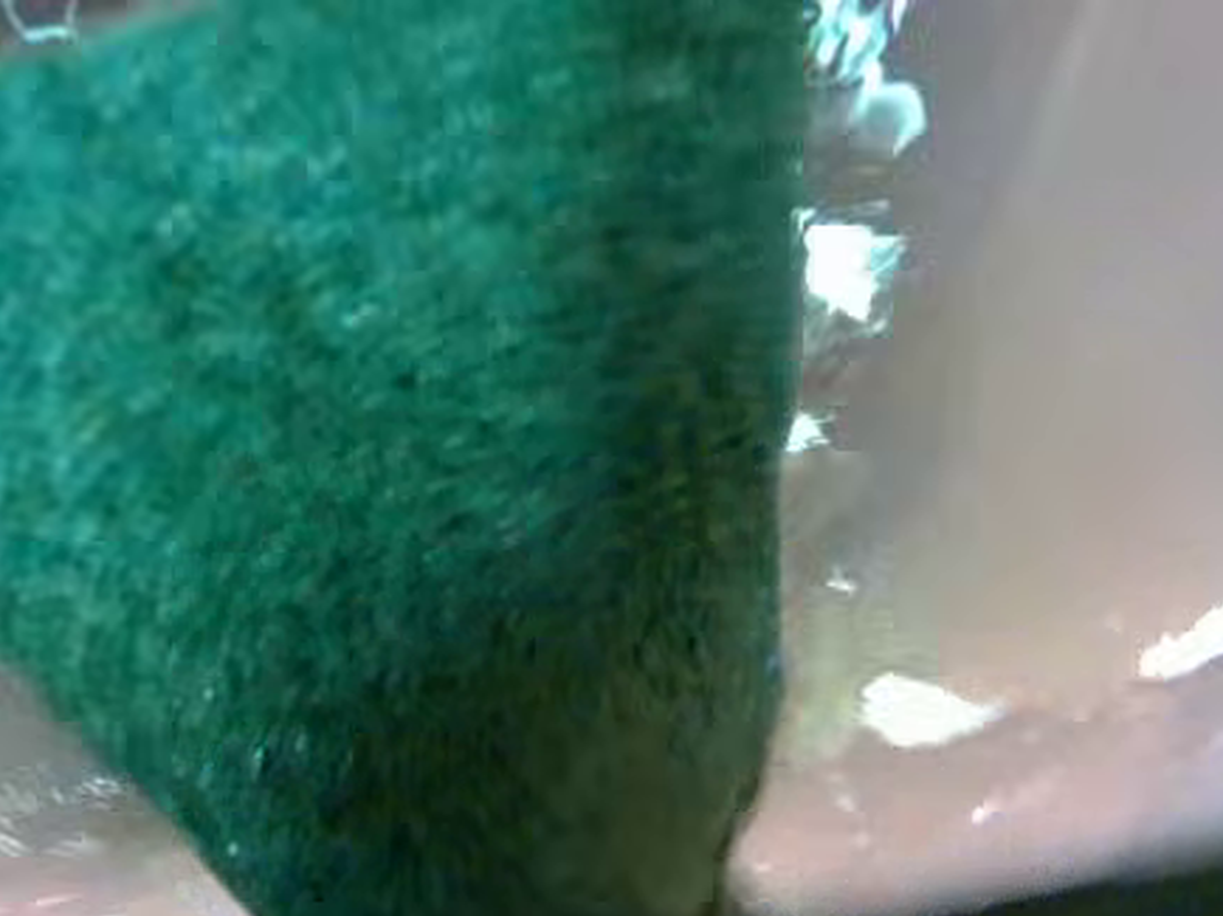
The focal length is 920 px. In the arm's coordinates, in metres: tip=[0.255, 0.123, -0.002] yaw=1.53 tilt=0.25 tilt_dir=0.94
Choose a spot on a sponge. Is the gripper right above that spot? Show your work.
Sponge: at (229, 342)
Where the gripper would land: (519, 802)
Error right in the image ≈ -0.020 m
Error up in the image ≈ 0.056 m
Image right, in the arm's axes = (cos(yaw), sin(yaw)) = (cos(1.53), sin(1.53)) = (0.041, 0.999)
Image up, in the arm's axes = (-sin(yaw), cos(yaw)) = (-0.999, 0.041)
Move = error right × image right + error up × image up = -0.020 × (0.041, 0.999) + 0.056 × (-0.999, 0.041) = (-0.057, -0.018) m
Goal = tip + move = (0.255, 0.123) + (-0.057, -0.018) = (0.198, 0.105) m
Distance to move = √((-0.057)² + (-0.018)²) = 0.060 m
Lined up (within 0.02 m)? 0.060 ≥ 0.02, so no
